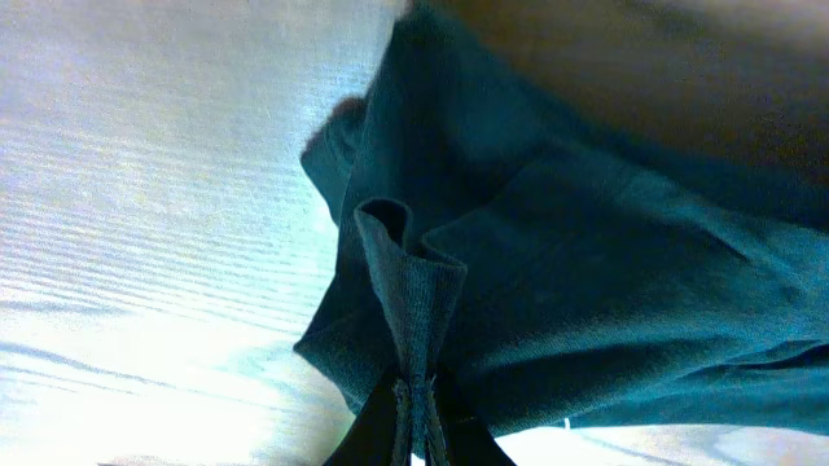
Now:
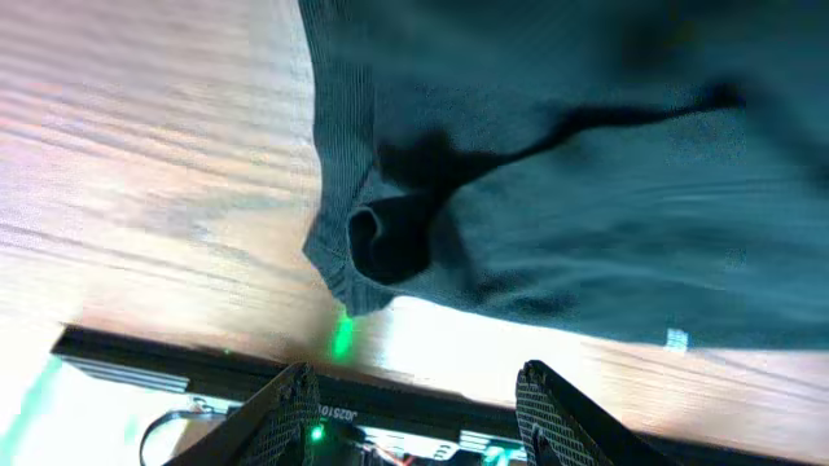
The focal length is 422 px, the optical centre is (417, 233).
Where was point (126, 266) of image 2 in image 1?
[192, 400]
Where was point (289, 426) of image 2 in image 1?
on the gripper
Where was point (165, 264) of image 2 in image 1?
[223, 397]
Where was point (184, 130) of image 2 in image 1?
[270, 307]
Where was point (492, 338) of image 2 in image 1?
hidden
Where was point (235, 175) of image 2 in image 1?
[292, 332]
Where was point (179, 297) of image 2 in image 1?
[223, 426]
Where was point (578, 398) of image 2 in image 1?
on the gripper
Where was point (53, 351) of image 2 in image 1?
out of view
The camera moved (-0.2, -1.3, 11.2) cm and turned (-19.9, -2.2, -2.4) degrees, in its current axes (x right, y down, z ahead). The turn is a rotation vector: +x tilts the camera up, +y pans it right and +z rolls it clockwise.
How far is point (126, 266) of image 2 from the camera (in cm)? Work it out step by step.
In image 1: (192, 400)
Lens distortion: small
Corrected for the turn = (192, 400) rotated by (19.9, 2.2, 2.4) degrees = (223, 236)
Disparity in x = 223 - 126 = 97 px
Pixels from centre = 223 - 417 = -194 px
Depth = (focal length * move right - pixels from centre * move ahead) / disparity = (422 * (-0.2) - (-194) * 11.2) / 97 = (-84.4 - (-2172.8)) / 97 = 2088.4 / 97 = 21.5 cm
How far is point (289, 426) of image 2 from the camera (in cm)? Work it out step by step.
In image 1: it moves with the camera, so can't triangulate
Depth by eye ~ 7.6 cm
